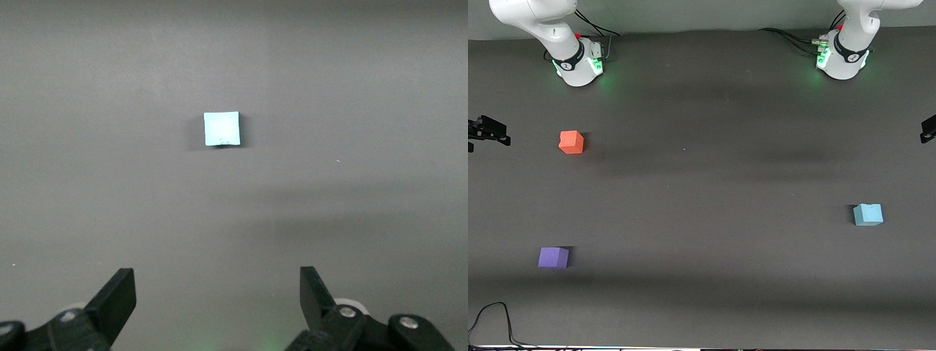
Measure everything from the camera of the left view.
Operator: How far away from the viewer does the table at pixel (380,109) sit in mm?
Robot: Around 550 millimeters.
Operator: To pick up the blue block at pixel (222,128), how wide is it across in mm?
Robot: Around 63 millimeters.
Operator: What's the camera depth reading for the blue block at pixel (222,128) in mm?
Robot: Around 506 millimeters.
